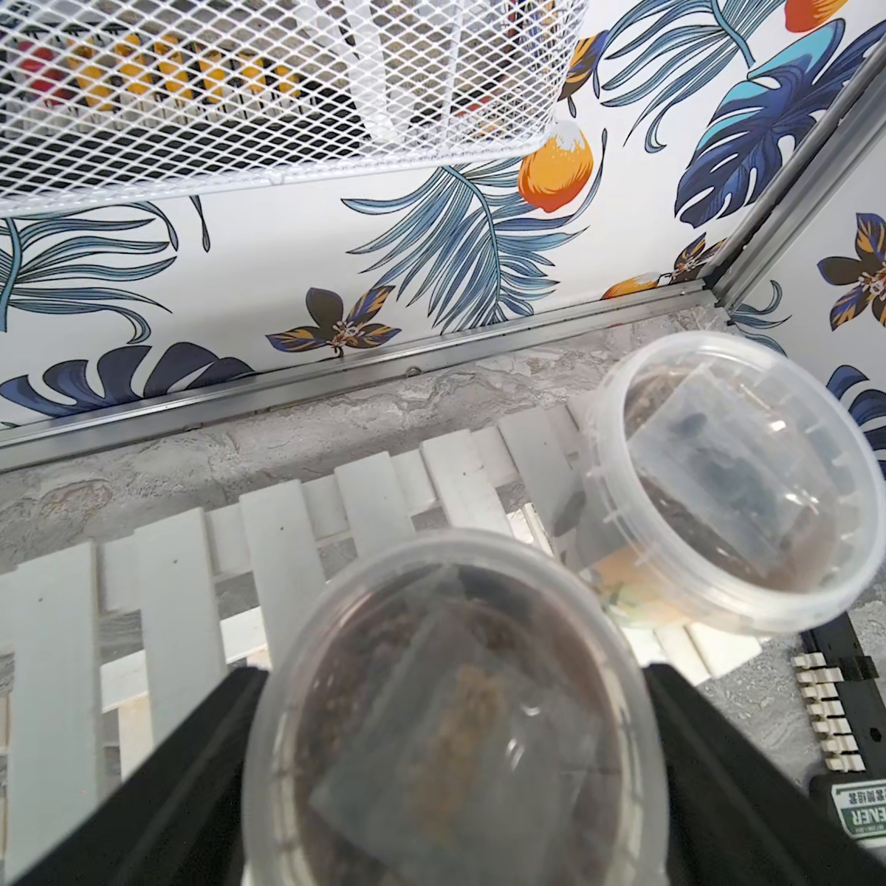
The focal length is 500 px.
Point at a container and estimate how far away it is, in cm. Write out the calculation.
Position in the image: (723, 521)
Opposite edges: (582, 449), (885, 543)
Size in pixels = √((885 − 582)² + (543 − 449)²) = 317 px
True size ≈ 6.7 cm
Depth = focal length × true size ÷ size in pixels = 500 × 6.7 ÷ 317 = 10.6 cm
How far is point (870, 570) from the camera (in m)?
0.105
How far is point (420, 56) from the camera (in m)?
0.187
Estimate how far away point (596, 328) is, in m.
0.597
